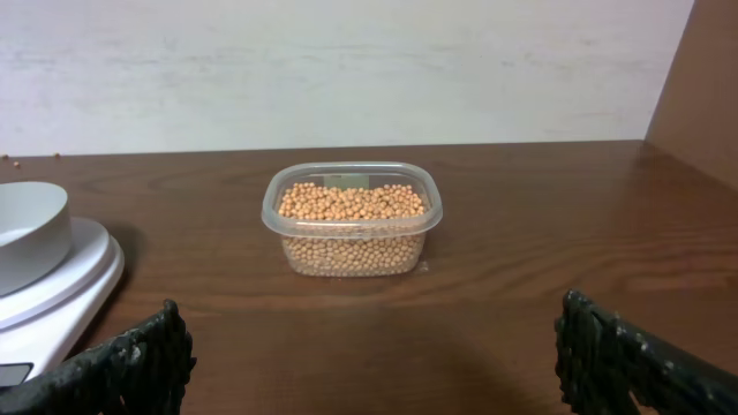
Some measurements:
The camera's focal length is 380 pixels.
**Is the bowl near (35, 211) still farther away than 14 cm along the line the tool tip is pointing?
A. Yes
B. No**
A

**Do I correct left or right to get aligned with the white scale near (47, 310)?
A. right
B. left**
B

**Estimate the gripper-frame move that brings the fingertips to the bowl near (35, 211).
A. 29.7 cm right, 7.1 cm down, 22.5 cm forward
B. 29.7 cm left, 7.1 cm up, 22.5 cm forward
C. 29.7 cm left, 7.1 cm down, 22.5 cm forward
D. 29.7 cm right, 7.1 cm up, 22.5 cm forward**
C

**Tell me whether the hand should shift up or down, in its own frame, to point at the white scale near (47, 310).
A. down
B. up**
A

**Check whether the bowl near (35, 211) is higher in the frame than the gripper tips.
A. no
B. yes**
B

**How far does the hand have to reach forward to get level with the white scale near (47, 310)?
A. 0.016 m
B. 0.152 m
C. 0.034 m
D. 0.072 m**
B

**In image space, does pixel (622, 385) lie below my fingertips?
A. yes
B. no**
A

